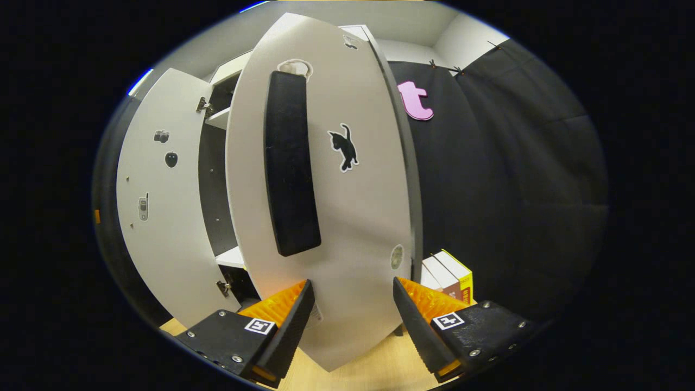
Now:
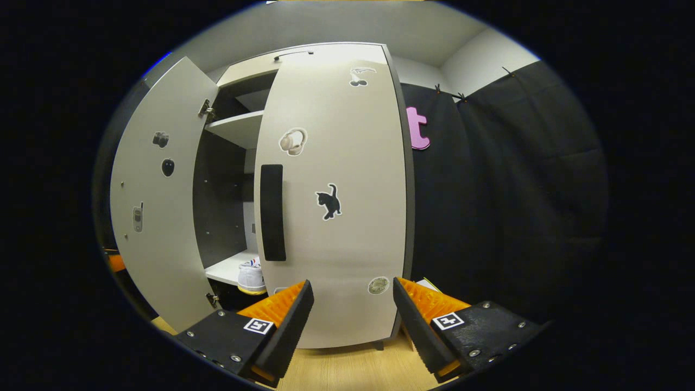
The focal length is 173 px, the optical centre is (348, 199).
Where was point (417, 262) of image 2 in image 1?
[431, 237]
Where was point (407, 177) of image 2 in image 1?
[403, 131]
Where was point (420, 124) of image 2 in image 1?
[420, 96]
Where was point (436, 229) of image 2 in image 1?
[452, 200]
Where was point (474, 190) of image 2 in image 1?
[485, 158]
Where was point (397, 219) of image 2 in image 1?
[400, 174]
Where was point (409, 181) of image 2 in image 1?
[406, 135]
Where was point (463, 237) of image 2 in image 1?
[481, 208]
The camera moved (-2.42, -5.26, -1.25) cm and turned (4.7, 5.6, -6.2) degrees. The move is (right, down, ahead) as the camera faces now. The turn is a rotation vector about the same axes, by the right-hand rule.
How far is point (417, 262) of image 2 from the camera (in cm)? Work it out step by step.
Match in image 1: (431, 237)
Lens distortion: too large to triangulate
Estimated depth ~ 76.4 cm
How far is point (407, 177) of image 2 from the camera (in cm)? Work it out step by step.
Match in image 1: (403, 131)
Lens distortion: too large to triangulate
Estimated depth ~ 28.4 cm
